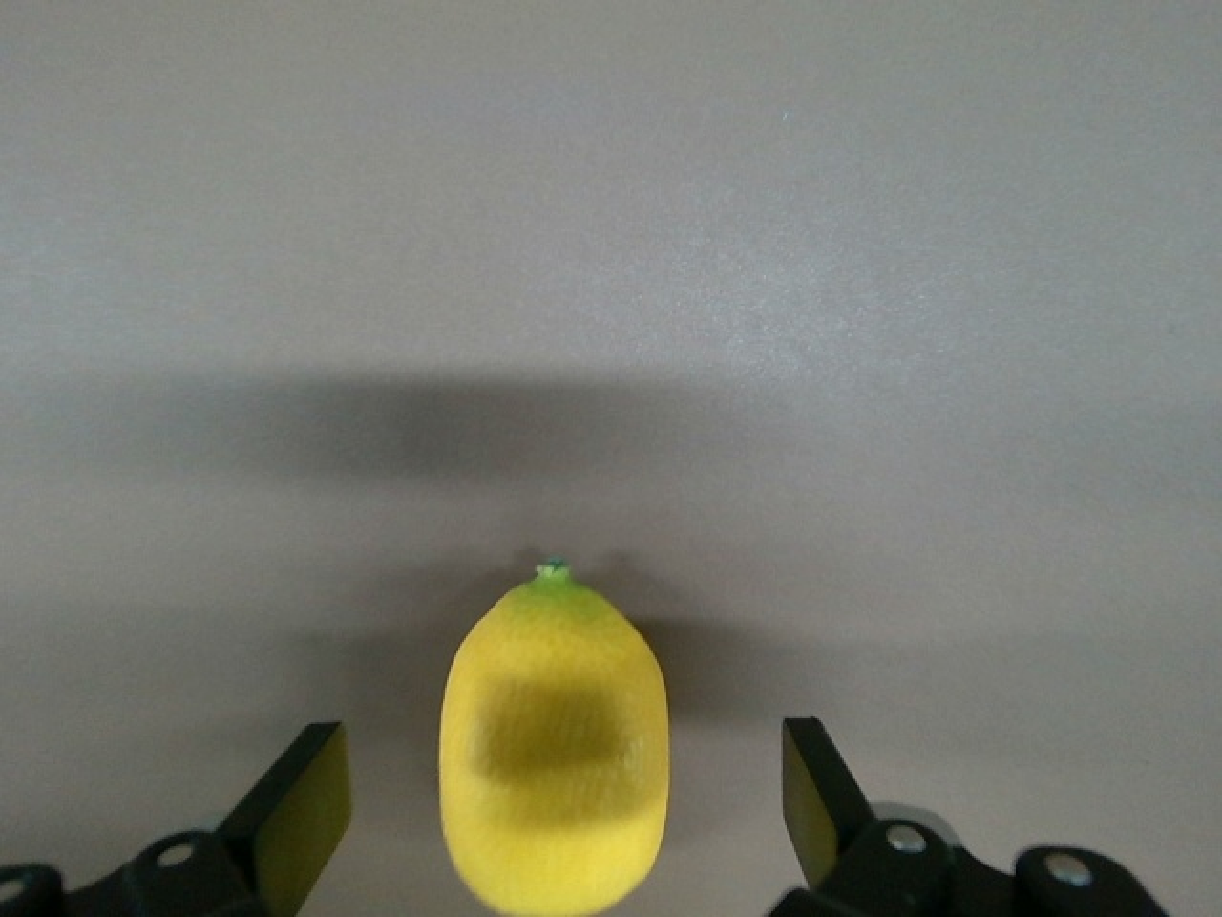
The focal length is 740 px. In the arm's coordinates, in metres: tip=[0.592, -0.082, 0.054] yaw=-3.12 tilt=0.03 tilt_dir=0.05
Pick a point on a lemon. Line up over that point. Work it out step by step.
Lemon: pixel (554, 763)
Where the gripper would land: (571, 706)
Error right in the image ≈ -0.004 m
Error up in the image ≈ -0.013 m
Image right, in the arm's axes = (cos(yaw), sin(yaw)) = (cos(-3.12), sin(-3.12)) = (-1.000, -0.022)
Image up, in the arm's axes = (-sin(yaw), cos(yaw)) = (0.022, -1.000)
Move = error right * image right + error up * image up = -0.004 * (-1.000, -0.022) + (-0.013) * (0.022, -1.000) = (0.004, 0.013) m
Target = tip + move = (0.592, -0.082) + (0.004, 0.013) = (0.596, -0.069) m
Distance to move = sqrt(0.004^2 + 0.013^2) = 0.014 m
Lined up before moving (within 0.02 m)? 0.014 < 0.02, so yes
